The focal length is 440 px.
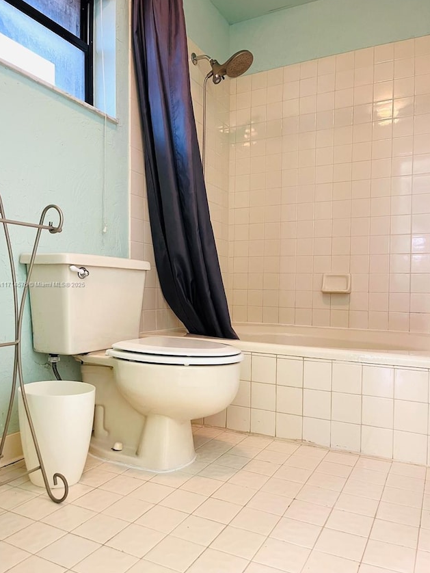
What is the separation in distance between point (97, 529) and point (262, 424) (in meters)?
0.87

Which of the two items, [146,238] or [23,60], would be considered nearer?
[23,60]

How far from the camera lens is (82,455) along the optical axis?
4.57ft

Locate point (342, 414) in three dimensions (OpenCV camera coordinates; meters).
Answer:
(0.49, 0.49, 1.71)

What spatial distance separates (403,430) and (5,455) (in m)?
1.41

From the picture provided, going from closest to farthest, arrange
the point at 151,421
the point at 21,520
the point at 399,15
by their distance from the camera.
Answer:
the point at 21,520, the point at 151,421, the point at 399,15

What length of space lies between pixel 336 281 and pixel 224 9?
192 cm

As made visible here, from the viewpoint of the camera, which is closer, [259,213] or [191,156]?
[191,156]

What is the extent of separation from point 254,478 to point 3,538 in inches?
29.3

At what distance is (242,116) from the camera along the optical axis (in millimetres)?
3049

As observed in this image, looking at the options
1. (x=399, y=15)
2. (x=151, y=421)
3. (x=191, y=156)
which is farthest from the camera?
(x=399, y=15)

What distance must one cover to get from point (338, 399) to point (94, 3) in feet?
6.90

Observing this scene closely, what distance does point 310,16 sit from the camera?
9.25 ft

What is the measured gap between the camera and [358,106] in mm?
2693

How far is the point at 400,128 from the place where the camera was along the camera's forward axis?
8.48 ft

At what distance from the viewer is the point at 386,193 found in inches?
103

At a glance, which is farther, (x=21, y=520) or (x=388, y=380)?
(x=388, y=380)

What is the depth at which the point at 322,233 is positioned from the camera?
9.13 ft

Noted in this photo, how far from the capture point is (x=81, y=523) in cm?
116

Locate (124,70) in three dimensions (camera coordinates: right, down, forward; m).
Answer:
(-0.43, -1.03, 2.10)

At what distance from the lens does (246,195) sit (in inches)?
120

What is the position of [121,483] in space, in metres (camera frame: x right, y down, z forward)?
(-0.29, 0.62, 1.40)

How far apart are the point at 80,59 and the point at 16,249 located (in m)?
1.06
